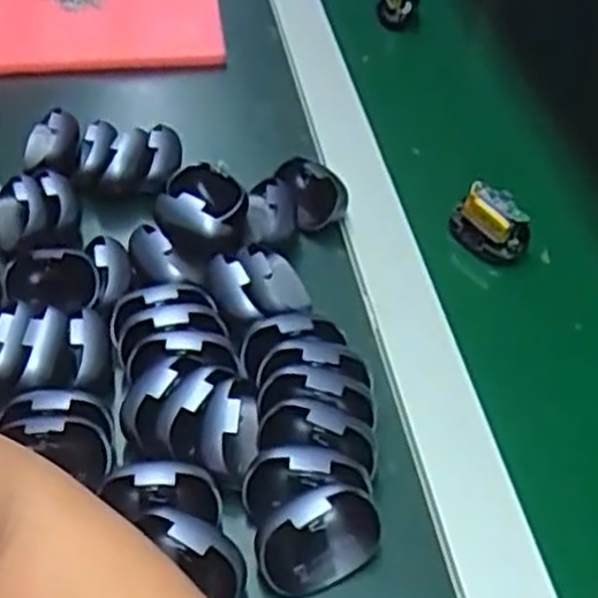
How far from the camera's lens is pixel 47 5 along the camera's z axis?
29.91 inches

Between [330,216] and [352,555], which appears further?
[330,216]

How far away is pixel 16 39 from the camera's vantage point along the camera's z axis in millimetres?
788

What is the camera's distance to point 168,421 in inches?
15.50

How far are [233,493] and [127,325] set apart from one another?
4.39 inches

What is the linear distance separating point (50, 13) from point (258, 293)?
1.434 feet

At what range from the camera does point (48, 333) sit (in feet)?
1.406

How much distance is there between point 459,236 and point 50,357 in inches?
10.59

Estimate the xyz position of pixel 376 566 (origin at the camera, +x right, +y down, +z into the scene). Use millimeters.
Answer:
(35, 120, 368)

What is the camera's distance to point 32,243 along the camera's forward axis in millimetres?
484

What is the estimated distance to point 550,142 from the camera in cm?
103.2

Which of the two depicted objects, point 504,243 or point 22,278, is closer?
point 22,278

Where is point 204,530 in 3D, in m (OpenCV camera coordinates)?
(-0.041, 0.100, 0.350)

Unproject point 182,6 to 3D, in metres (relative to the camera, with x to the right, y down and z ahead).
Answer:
(-0.101, -0.248, 0.732)

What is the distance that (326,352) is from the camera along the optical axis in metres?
0.426

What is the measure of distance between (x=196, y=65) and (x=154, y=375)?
35.8 cm

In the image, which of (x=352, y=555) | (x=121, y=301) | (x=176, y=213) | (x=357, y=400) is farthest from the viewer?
(x=176, y=213)

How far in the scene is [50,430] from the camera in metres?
0.383

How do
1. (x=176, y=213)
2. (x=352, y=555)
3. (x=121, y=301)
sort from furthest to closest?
(x=176, y=213) > (x=121, y=301) > (x=352, y=555)

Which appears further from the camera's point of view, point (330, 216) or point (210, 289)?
point (330, 216)

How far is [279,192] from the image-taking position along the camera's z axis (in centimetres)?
52.1

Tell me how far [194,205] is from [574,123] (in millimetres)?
638

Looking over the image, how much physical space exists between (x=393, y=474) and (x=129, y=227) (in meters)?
0.250
